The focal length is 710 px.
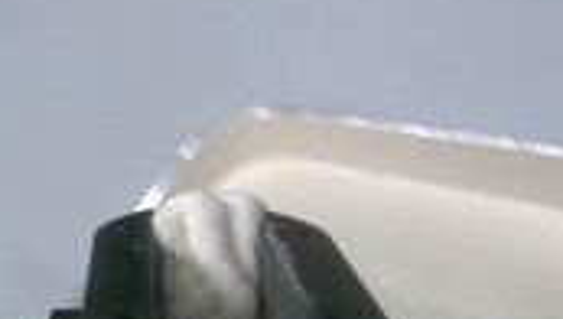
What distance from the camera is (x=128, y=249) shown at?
0.094m

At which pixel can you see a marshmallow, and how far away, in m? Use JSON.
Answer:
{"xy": [206, 275], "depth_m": 0.097}

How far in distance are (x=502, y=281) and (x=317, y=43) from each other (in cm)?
13.5

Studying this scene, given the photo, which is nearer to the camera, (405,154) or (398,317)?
(398,317)

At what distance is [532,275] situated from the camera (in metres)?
0.203

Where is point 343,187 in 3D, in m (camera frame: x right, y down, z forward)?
(0.019, 0.010, 0.245)

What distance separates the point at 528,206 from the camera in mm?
216

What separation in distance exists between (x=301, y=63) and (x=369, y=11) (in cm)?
3.4

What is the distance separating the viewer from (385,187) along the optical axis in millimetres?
239

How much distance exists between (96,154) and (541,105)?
0.174 meters

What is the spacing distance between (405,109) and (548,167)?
0.064m

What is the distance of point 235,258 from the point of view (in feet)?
0.332

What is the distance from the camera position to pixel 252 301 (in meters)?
0.097

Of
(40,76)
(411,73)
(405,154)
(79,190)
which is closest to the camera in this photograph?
(405,154)

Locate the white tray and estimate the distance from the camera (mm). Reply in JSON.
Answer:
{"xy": [489, 229], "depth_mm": 217}

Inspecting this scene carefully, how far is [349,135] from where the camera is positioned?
241 millimetres

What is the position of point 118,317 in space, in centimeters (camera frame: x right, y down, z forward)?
(-1.8, 1.8, 7.6)

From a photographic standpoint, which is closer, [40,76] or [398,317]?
[398,317]

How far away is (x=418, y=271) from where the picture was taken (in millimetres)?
215
